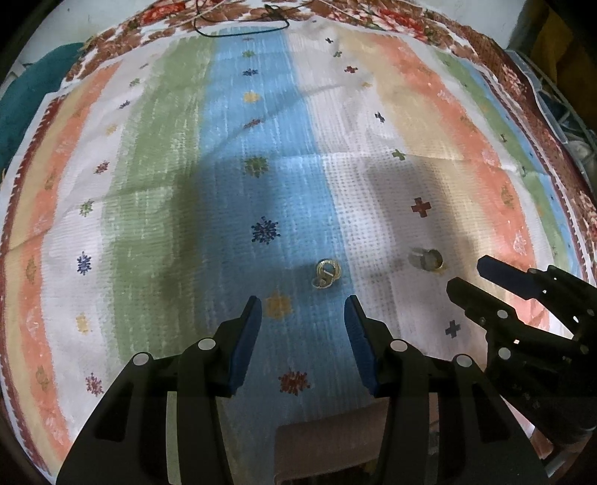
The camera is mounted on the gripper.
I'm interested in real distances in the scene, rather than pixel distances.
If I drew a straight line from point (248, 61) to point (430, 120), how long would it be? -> 265mm.
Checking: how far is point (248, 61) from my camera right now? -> 241mm.
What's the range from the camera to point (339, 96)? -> 222mm.
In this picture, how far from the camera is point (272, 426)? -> 130mm.
